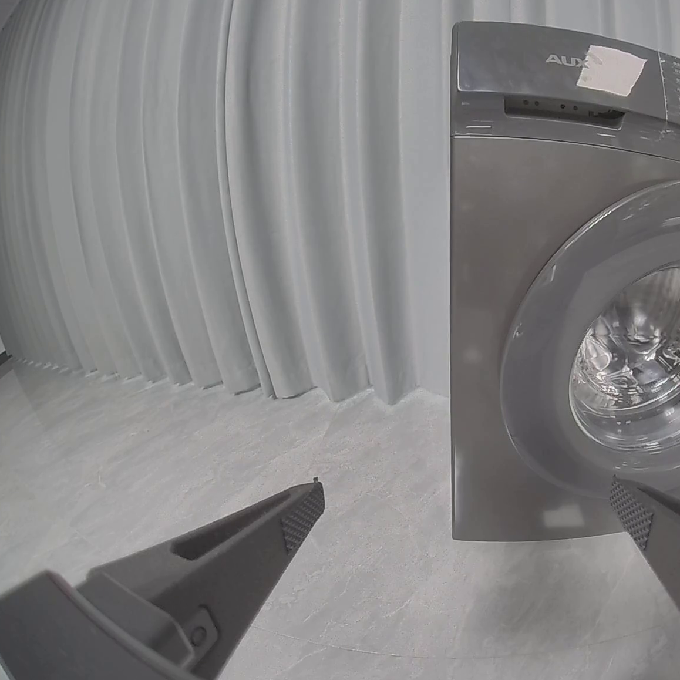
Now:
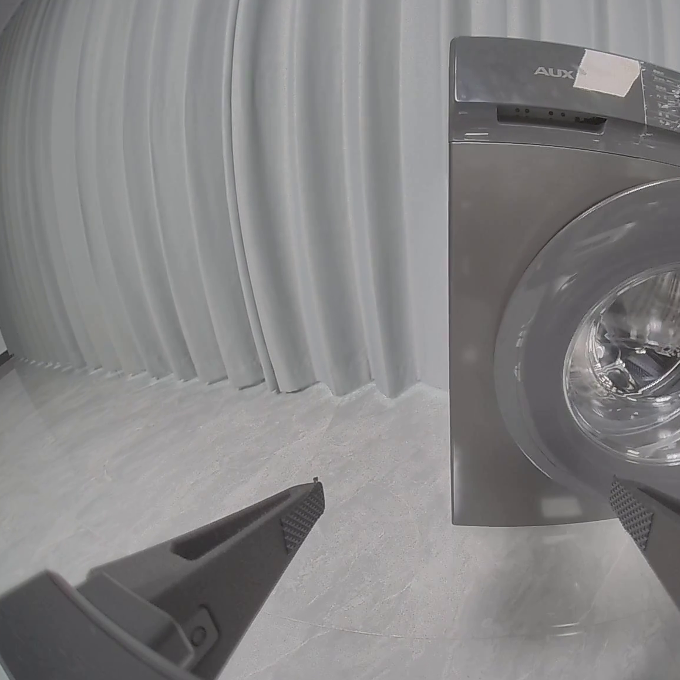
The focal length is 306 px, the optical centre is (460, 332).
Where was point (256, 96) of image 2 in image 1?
[251, 92]
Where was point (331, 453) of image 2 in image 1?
[328, 462]
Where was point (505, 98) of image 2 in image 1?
[513, 88]
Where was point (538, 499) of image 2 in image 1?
[541, 510]
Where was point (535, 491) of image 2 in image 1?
[538, 502]
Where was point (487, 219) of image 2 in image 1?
[493, 223]
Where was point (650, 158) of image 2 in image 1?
[671, 157]
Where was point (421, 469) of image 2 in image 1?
[420, 480]
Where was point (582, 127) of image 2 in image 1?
[596, 121]
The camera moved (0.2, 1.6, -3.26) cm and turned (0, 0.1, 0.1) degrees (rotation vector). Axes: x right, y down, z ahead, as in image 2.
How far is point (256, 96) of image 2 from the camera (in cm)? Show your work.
Match in image 1: (251, 92)
Lens distortion: too large to triangulate
Depth ≈ 63.4 cm
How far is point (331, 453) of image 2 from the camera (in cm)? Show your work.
Match in image 1: (328, 462)
Lens distortion: too large to triangulate
Depth ≈ 80.2 cm
